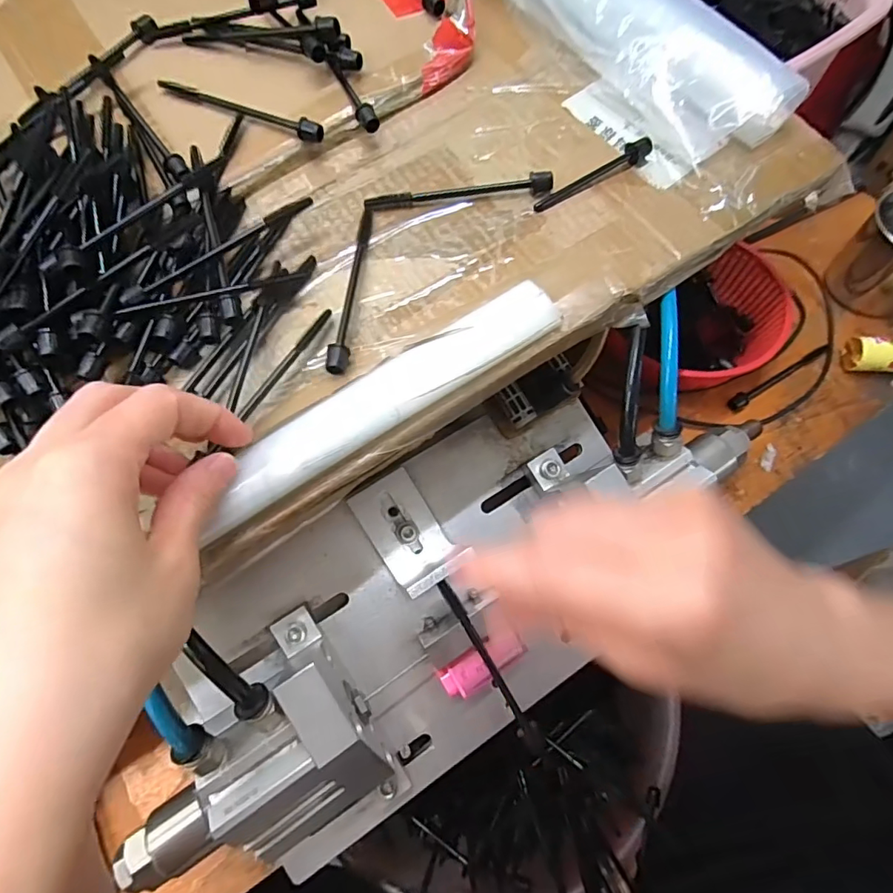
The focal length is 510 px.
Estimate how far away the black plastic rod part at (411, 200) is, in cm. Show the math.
Endpoints: (366, 209), (553, 182)
True size ≈ 10.1 cm
Size in the image = √((553 − 366)² + (209 − 182)²) = 189 px
Distance from the camera = focal length × true size ÷ size in the image = 510 × 10.1 ÷ 189 = 27.3 cm
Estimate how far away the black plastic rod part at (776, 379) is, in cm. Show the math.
Endpoints: (729, 409), (826, 344)
True size ≈ 8.9 cm
Size in the image = √((826 − 729)² + (409 − 344)²) = 117 px
Distance from the camera = focal length × true size ÷ size in the image = 510 × 8.9 ÷ 117 = 38.8 cm
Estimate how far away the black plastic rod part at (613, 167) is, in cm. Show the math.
Endpoints: (534, 204), (652, 148)
True size ≈ 7.0 cm
Size in the image = √((652 − 534)² + (204 − 148)²) = 131 px
Distance from the camera = focal length × true size ÷ size in the image = 510 × 7.0 ÷ 131 = 27.3 cm
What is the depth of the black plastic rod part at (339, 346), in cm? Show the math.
Endpoints: (364, 205), (336, 375)
True size ≈ 8.5 cm
Size in the image = √((364 − 336)² + (375 − 205)²) = 172 px
Distance from the camera = focal length × true size ÷ size in the image = 510 × 8.5 ÷ 172 = 25.2 cm
